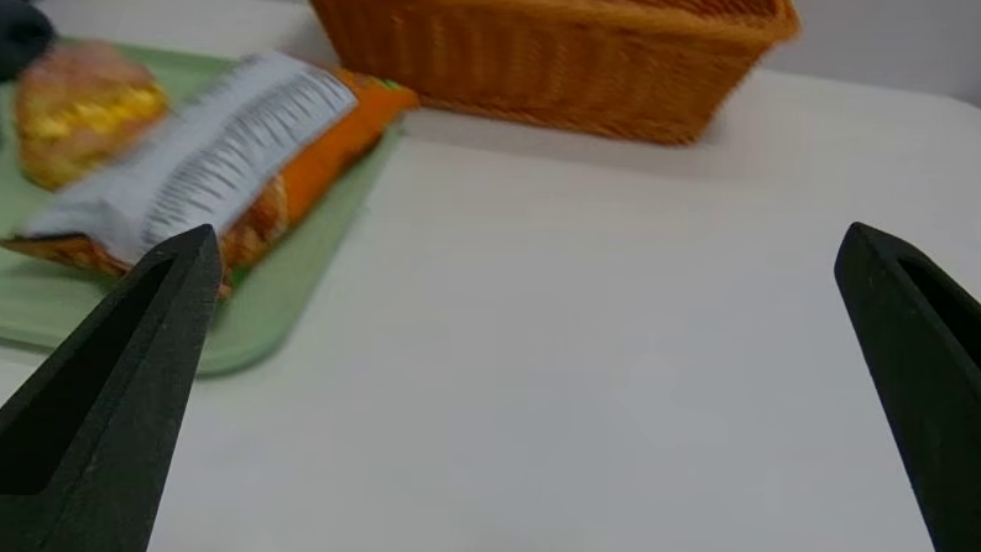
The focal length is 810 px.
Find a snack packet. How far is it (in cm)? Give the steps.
Location: (244, 157)
Edge pixels: (169, 115), (267, 253)
Span in the image = sqrt((267 - 169)^2 + (253 - 115)^2) = 169 px
True span: about 7.3 cm
Depth = focal length * true span / span in the image = 810 * 7.3 / 169 = 35.0 cm
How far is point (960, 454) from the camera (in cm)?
8.6
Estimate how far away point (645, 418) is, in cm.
29.7
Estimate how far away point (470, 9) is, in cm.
44.1
